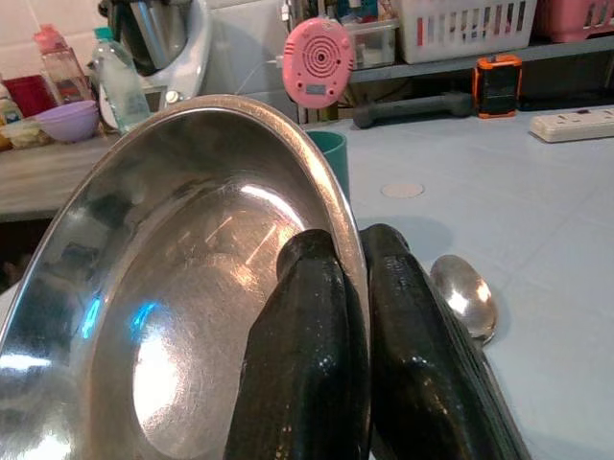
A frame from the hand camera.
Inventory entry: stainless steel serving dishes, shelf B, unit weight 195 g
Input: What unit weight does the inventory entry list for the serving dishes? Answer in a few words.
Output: 195 g
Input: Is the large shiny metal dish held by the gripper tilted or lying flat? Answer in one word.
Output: Tilted
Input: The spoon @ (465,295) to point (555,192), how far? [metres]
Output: about 0.218 metres
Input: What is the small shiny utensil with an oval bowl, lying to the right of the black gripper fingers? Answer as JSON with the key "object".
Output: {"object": "spoon"}
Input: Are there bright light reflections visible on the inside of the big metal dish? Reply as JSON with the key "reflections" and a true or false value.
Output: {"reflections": true}
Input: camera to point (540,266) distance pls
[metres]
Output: about 0.283 metres
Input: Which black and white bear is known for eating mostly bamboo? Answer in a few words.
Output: The giant panda
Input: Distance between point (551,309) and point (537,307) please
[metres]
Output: about 0.007 metres
